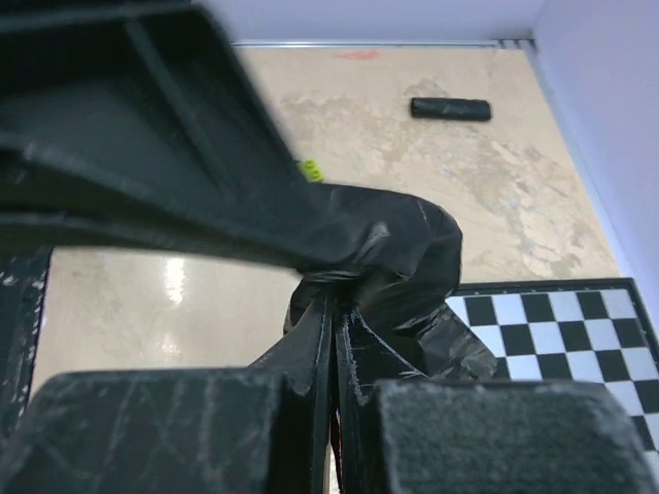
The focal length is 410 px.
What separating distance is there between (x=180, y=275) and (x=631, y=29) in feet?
2.174

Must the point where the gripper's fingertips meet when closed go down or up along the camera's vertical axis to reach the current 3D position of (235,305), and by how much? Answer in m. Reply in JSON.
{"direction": "down", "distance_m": 0.041}

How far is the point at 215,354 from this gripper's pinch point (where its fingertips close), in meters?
0.326

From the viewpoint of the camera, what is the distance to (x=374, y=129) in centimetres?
58.3

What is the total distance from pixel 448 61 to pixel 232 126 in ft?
2.122

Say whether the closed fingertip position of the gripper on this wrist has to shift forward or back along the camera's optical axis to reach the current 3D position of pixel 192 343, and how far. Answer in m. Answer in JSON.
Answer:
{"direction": "forward", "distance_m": 0.287}

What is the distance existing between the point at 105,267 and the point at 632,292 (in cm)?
63.5

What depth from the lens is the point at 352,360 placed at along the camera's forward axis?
0.275 feet

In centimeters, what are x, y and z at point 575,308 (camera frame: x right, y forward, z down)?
(28.4, 48.0, 6.6)

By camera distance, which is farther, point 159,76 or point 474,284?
point 474,284

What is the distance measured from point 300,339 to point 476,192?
0.512 metres

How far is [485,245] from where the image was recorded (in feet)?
1.724

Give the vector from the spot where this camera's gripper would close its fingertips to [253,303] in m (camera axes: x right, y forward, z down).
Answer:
(-0.094, 0.313, 0.039)

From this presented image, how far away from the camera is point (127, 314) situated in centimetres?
44.2

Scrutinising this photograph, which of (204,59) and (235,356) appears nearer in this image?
(204,59)

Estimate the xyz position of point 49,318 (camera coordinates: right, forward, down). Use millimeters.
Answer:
(-310, 431, 70)

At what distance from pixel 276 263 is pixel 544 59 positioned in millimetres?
769

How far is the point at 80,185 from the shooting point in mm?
83

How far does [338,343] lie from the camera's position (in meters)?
0.096

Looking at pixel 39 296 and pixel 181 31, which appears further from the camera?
pixel 39 296

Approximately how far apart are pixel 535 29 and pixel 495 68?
0.464ft

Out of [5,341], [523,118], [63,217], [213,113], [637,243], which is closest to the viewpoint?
[63,217]

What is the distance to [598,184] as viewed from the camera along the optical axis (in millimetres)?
587

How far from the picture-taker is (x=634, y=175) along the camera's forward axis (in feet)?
1.780

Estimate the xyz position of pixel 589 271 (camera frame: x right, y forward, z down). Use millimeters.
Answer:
(331, 528, 24)

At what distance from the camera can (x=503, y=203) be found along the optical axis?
1.824 feet

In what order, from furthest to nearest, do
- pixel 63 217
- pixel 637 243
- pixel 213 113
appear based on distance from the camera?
pixel 637 243
pixel 213 113
pixel 63 217
